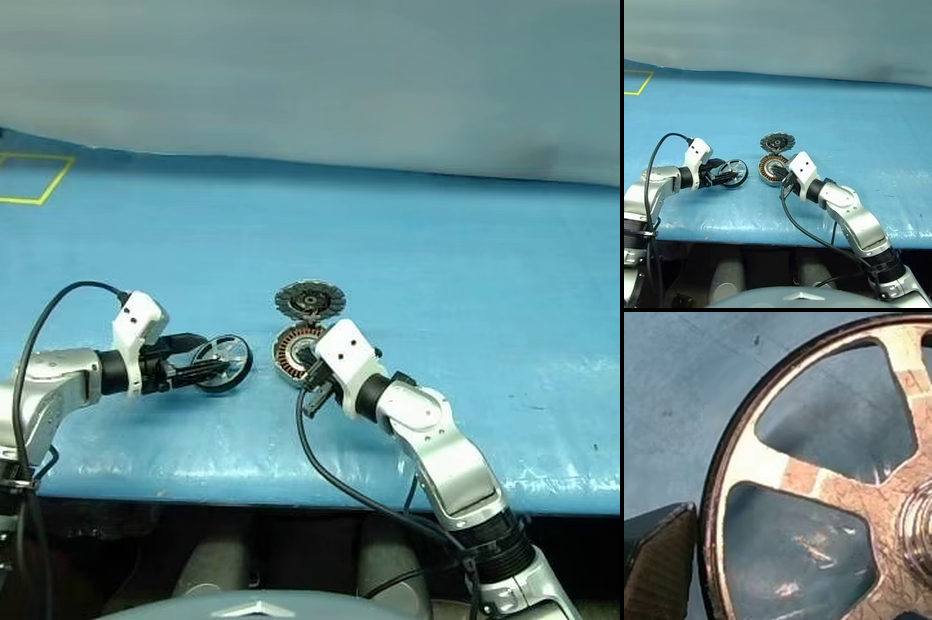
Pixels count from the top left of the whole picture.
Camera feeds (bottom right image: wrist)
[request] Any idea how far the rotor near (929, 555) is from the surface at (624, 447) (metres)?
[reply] Looks like 0.073 metres.
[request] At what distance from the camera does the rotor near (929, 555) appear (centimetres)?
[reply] Approximately 9.6 centimetres.
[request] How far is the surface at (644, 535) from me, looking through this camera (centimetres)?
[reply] I'd estimate 8.3 centimetres.
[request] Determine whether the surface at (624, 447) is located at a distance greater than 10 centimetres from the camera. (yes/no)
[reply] yes
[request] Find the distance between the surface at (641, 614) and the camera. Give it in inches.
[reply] It's 3.0 inches away.
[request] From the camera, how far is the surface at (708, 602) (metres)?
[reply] Around 0.098 metres.
